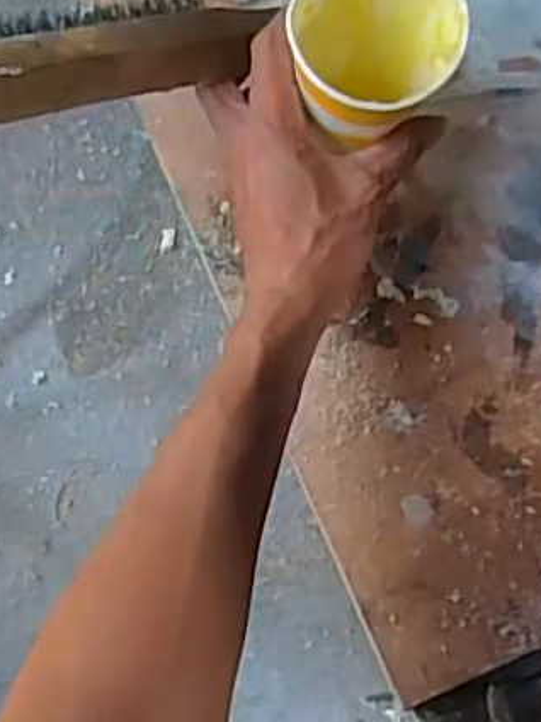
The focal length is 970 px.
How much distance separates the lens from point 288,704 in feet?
1.76

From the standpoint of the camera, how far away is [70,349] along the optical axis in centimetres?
56.4

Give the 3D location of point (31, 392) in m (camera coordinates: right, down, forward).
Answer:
(-0.139, 0.018, 0.560)

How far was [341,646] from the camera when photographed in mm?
540

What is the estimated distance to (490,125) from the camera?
22.29 inches

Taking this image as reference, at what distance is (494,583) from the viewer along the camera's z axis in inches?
20.69

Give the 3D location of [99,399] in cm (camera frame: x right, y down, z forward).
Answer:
(-9.9, 2.2, 56.0)

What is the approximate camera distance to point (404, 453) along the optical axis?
0.53m

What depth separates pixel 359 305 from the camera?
54.6 centimetres

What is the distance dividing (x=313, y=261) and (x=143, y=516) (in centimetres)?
14.8

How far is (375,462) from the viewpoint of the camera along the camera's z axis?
532mm

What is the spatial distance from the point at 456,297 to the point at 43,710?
34.5cm

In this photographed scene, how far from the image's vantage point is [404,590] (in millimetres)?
523

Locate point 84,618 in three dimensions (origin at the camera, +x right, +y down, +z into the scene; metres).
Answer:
(-0.060, 0.083, 0.309)
